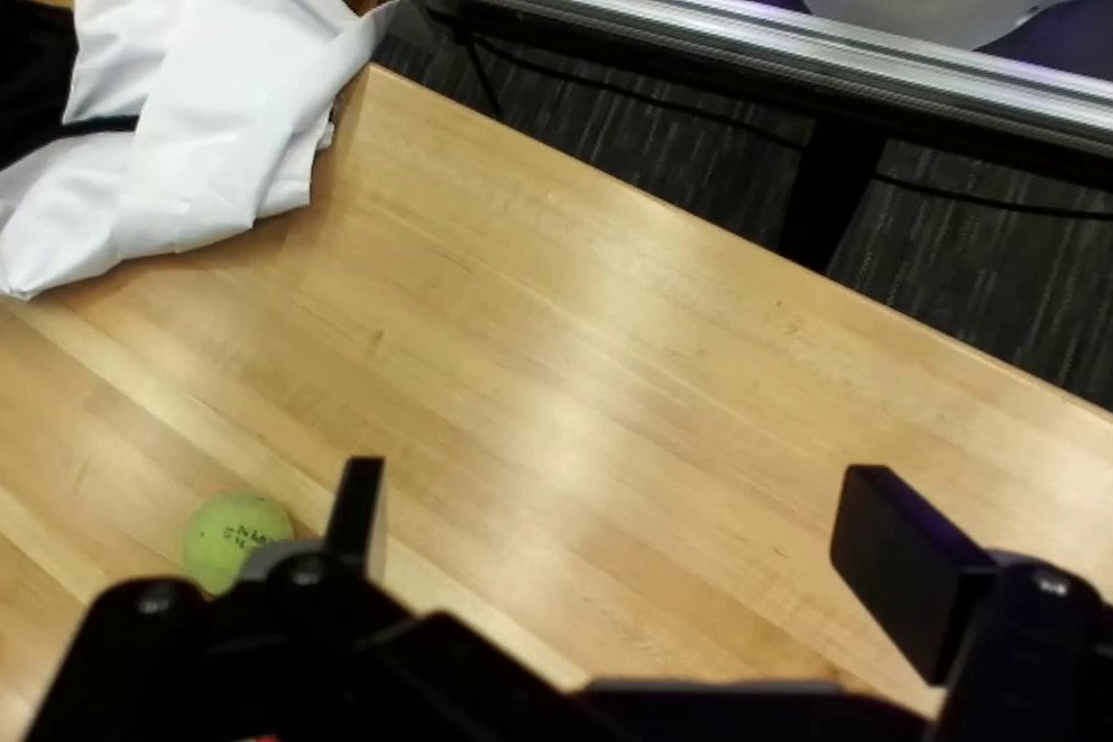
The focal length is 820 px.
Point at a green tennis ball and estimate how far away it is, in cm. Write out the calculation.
Location: (237, 523)
Opposite edges: (207, 504), (247, 556)
Size in the image = sqrt((247 - 207)^2 + (556 - 504)^2) = 66 px
Physical size ≈ 3.9 cm
Distance = focal length * physical size / size in the image = 820 * 3.9 / 66 = 48.5 cm
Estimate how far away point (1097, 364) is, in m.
1.28
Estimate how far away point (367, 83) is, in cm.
56.0
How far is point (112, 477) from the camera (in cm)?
56.5
